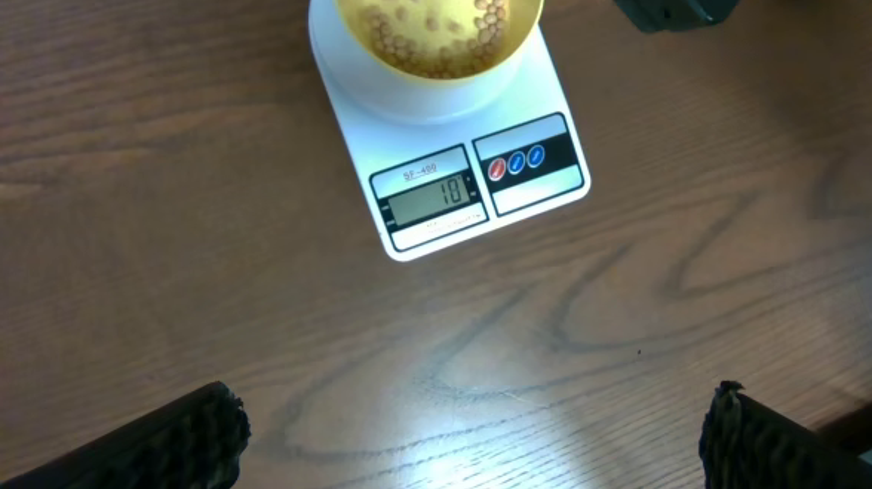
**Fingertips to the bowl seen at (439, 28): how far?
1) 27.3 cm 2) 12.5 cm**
1

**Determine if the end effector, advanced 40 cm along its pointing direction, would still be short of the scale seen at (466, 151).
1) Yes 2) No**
2

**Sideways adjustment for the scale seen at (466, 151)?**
0.8 cm to the left

